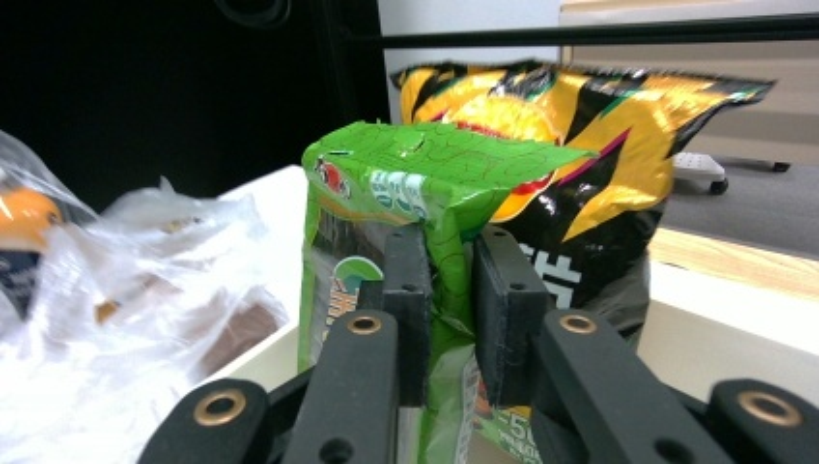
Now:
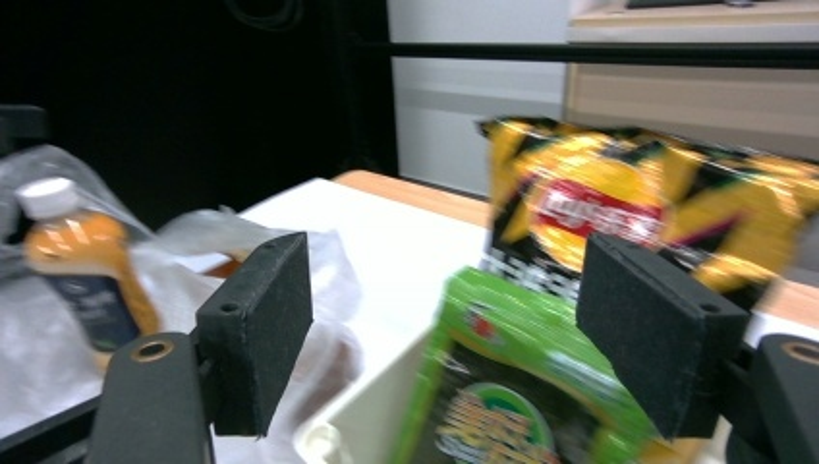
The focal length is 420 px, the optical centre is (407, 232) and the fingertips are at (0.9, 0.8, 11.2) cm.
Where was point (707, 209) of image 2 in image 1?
[593, 137]
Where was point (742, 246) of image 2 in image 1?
[626, 174]
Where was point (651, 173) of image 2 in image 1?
[541, 104]
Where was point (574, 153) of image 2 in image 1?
[471, 94]
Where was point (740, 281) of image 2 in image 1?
[623, 211]
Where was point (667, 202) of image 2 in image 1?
[556, 134]
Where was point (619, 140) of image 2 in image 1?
[515, 75]
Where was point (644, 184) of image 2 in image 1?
[534, 118]
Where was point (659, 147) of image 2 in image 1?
[551, 78]
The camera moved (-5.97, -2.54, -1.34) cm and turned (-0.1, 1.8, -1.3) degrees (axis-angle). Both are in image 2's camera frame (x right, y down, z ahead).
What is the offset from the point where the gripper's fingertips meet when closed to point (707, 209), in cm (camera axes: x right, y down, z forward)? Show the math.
Same point in image 1: (593, 137)
Lens distortion: small
With the camera's turn undone = (593, 137) rotated by (0.1, -1.8, 1.3) degrees = (580, 142)
Parallax in x = 580 - 707 = -127 px
Pixels from centre = 580 - 407 = 173 px
Depth = (focal length × move right - pixels from centre × move ahead) / parallax = (420 × (-5.97) - 173 × (-1.34)) / (-127) = (-2507.4 - (-231.82)) / (-127) = -2275.58 / (-127) = 17.9 cm
Right of the camera = (x - centre x) × depth / focal length = (707 - 407) × 17.9 / 420 = 12.8 cm
Down from the camera = (y - centre y) × depth / focal length = (209 - 232) × 17.9 / 420 = -1.0 cm
From the fingertips = (right, down, depth) - fingertips = (12.8, -1.0, 17.9) - (0.9, 0.8, 11.2) = (11.9, -1.8, 6.7) cm
Between the fingers? no
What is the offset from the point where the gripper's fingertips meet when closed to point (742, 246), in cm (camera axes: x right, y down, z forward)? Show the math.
Same point in image 1: (626, 174)
Lens distortion: small
With the camera's turn undone = (626, 174) rotated by (0.1, -1.8, 1.3) degrees = (611, 179)
Parallax in x = 611 - 742 = -131 px
Pixels from centre = 611 - 407 = 204 px
Depth = (focal length × move right - pixels from centre × move ahead) / parallax = (420 × (-5.97) - 204 × (-1.34)) / (-131) = (-2507.4 - (-273.36)) / (-131) = -2234.04 / (-131) = 17.1 cm
Right of the camera ≈ 13.8 cm
Down from the camera ≈ 0.6 cm
From the fingertips = (right, down, depth) - fingertips = (13.8, 0.6, 17.1) - (0.9, 0.8, 11.2) = (12.9, -0.2, 5.9) cm
Between the fingers? no
